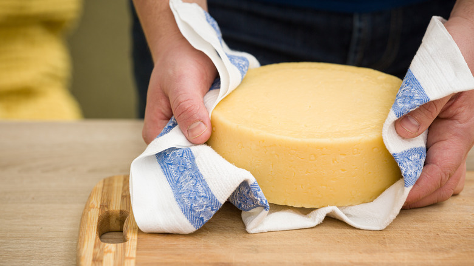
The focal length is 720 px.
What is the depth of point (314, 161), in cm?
81.7
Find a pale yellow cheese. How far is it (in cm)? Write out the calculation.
Position in the image: (310, 132)
Endpoints: (211, 119), (383, 143)
Size in the image = √((383 - 211)² + (143 - 119)²) = 174 px
True size ≈ 20.2 cm
Depth = focal length · true size / size in the image = 720 · 20.2 / 174 = 83.6 cm
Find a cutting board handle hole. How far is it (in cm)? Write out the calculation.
Position in the image: (112, 226)
Endpoints: (109, 243), (116, 209)
Size in the image = √((116 - 109)² + (243 - 209)²) = 35 px
True size ≈ 4.2 cm
Depth = focal length · true size / size in the image = 720 · 4.2 / 35 = 86.4 cm
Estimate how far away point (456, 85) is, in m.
0.786
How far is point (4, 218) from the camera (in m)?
0.904
